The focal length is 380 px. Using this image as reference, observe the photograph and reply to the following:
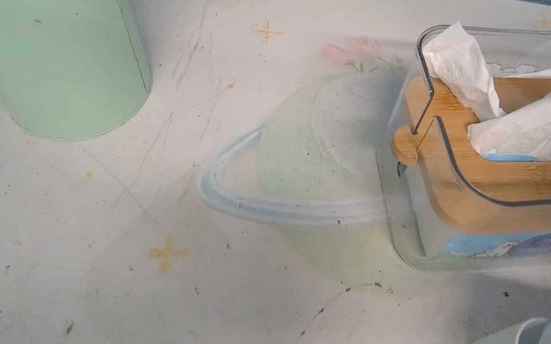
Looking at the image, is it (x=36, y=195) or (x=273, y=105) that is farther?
(x=273, y=105)

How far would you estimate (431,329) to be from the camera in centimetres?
24.5

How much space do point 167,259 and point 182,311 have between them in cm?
3.4

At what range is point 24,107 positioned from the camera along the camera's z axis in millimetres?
285

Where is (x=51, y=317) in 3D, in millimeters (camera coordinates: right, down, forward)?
(-130, 80, 252)

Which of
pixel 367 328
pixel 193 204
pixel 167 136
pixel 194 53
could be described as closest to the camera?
pixel 367 328

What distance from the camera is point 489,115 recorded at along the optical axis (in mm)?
219

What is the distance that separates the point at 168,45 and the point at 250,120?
0.110 metres

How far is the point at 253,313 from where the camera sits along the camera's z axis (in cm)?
25.2

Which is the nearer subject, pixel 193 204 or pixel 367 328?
pixel 367 328

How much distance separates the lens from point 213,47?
361 mm

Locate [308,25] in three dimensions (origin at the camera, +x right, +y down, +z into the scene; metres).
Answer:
(0.035, -0.141, 0.382)

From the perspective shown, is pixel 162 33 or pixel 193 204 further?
pixel 162 33

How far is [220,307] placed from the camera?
9.99 inches

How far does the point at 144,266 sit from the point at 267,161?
0.356ft

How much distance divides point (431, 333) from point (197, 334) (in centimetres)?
14.9

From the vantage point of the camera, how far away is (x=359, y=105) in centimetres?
33.2

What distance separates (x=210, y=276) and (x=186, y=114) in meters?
0.128

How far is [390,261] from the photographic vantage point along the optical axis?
266 millimetres

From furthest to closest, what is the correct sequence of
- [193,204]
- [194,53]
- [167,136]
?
[194,53]
[167,136]
[193,204]

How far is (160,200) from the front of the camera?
0.943 feet

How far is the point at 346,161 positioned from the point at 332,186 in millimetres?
26

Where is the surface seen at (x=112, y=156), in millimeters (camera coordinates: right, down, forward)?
(-119, -12, 304)
